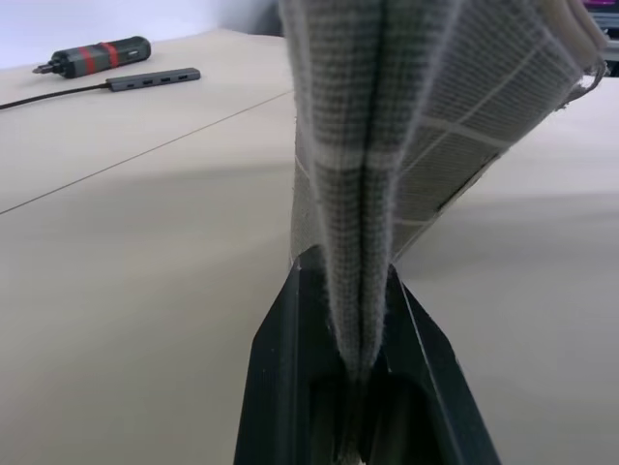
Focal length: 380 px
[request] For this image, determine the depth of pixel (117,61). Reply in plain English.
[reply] In this image, the depth of pixel (117,61) is roughly 20.7 inches.
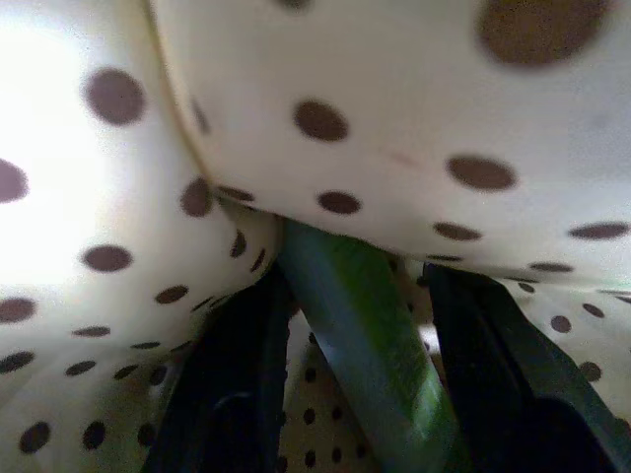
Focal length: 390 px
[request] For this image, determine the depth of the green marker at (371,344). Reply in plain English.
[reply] In this image, the depth of the green marker at (371,344) is roughly 3.1 inches.
